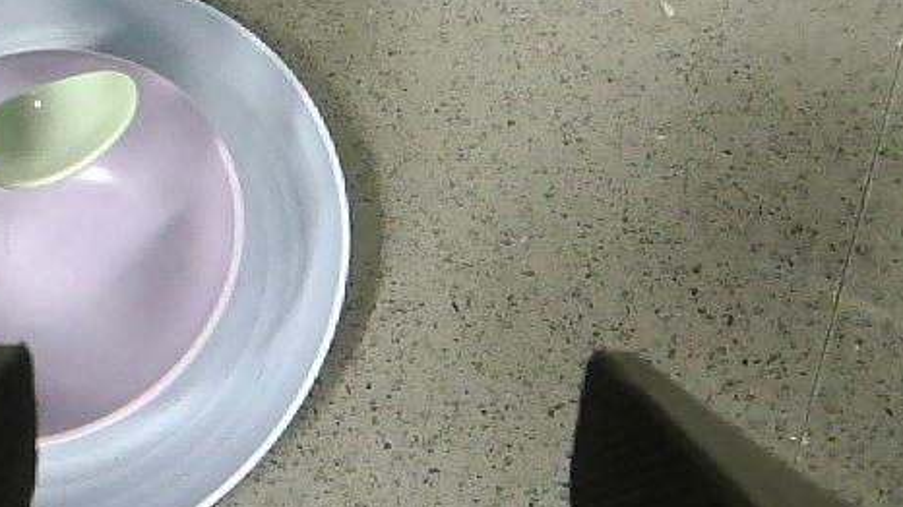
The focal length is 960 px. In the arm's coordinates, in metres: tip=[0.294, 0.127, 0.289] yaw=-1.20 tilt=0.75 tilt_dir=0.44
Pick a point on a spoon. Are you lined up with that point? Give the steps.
Spoon: at (53, 130)
Spot straight below the gripper: (343, 500)
Error right in the picture ~ -0.080 m
Error up in the picture ~ 0.094 m
Picture right, in the arm's axes = (cos(yaw), sin(yaw)) = (cos(-1.20), sin(-1.20)) = (0.362, -0.932)
Picture up, in the arm's axes = (-sin(yaw), cos(yaw)) = (0.932, 0.362)
Move = error right * picture right + error up * picture up = -0.080 * (0.362, -0.932) + 0.094 * (0.932, 0.362) = (0.059, 0.109) m
New position = tip + move = (0.294, 0.127) + (0.059, 0.109) = (0.353, 0.236) m
Distance to move = sqrt(0.059**2 + 0.109**2) = 0.124 m
Lined up (within 0.02 m)? 0.124 >= 0.02, so no
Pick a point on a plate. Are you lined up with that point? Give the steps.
Plate: at (123, 484)
Spot straight below the gripper: (343, 500)
Error right in the picture ~ -0.071 m
Error up in the picture ~ 0.004 m
Picture right, in the arm's axes = (cos(yaw), sin(yaw)) = (cos(-1.20), sin(-1.20)) = (0.362, -0.932)
Picture up, in the arm's axes = (-sin(yaw), cos(yaw)) = (0.932, 0.362)
Move = error right * picture right + error up * picture up = -0.071 * (0.362, -0.932) + 0.004 * (0.932, 0.362) = (-0.022, 0.068) m
New position = tip + move = (0.294, 0.127) + (-0.022, 0.068) = (0.272, 0.195) m
Distance to move = sqrt((-0.022)**2 + 0.068**2) = 0.071 m
Lined up (within 0.02 m)? 0.071 >= 0.02, so no
